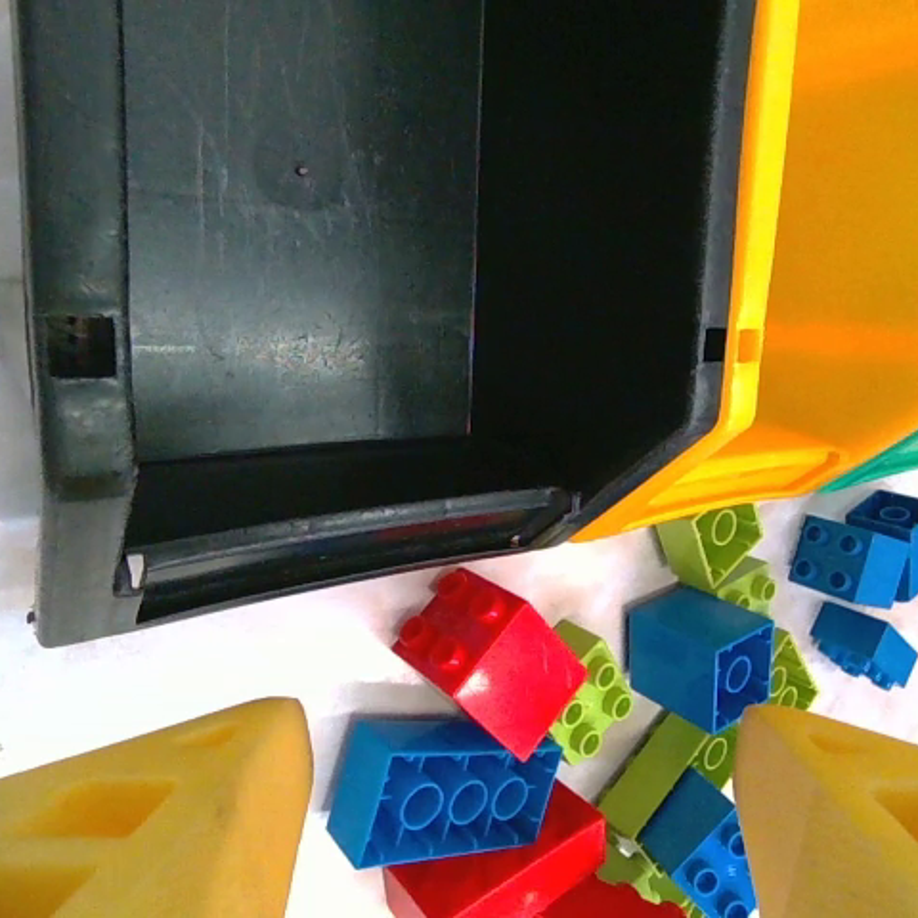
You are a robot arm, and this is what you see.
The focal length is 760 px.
Which side edge, right or left, would the orange-yellow bin located at column 859, row 243 leave the frame through if it took the shortest horizontal path out?
Answer:
right
Would the orange-yellow bin located at column 859, row 243 be left of centre in a horizontally flipped copy of this image?
Answer:
yes
